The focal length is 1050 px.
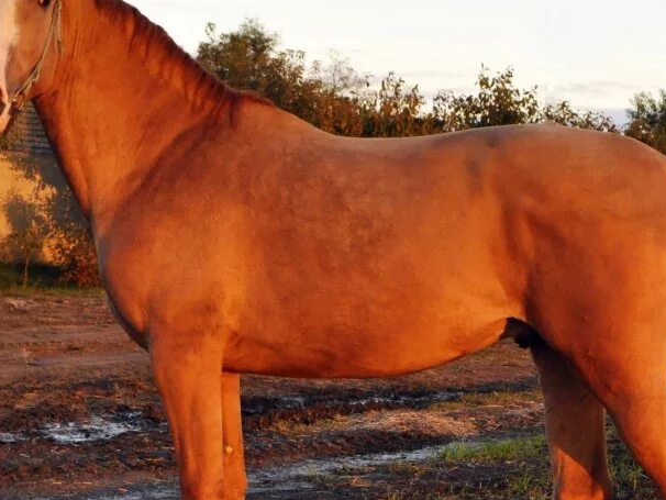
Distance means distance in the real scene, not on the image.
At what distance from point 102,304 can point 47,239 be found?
16.5ft

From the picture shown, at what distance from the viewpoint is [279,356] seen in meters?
4.13

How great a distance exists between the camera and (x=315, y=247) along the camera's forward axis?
403cm

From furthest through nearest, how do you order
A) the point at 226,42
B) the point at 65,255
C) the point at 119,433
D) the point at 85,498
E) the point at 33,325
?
the point at 226,42 → the point at 65,255 → the point at 33,325 → the point at 119,433 → the point at 85,498

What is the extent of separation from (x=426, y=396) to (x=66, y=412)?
3.83 m

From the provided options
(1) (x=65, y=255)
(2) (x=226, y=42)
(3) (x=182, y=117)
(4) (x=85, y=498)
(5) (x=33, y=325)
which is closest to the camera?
(3) (x=182, y=117)

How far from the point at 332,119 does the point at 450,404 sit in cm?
1326

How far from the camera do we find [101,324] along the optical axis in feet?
49.4

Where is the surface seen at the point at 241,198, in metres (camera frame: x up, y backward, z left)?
(0.20, -4.14, 0.36)

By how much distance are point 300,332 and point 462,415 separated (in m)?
6.10

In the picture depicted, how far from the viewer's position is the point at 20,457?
302 inches

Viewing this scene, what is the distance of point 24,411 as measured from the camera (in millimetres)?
9119

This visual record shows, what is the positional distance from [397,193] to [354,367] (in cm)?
70

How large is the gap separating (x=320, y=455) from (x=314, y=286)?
14.5 ft

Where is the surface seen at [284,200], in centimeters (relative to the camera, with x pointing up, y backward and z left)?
(19, -412, 19)

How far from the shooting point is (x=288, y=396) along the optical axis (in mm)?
10456

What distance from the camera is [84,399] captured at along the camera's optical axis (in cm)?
973

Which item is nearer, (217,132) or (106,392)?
(217,132)

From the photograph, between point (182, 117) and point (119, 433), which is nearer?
point (182, 117)

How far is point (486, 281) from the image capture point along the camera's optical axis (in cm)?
395

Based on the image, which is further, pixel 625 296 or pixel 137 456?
pixel 137 456

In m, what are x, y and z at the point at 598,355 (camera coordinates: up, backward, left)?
(-0.38, -3.80, -0.96)

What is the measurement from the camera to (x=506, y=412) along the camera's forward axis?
1012 cm
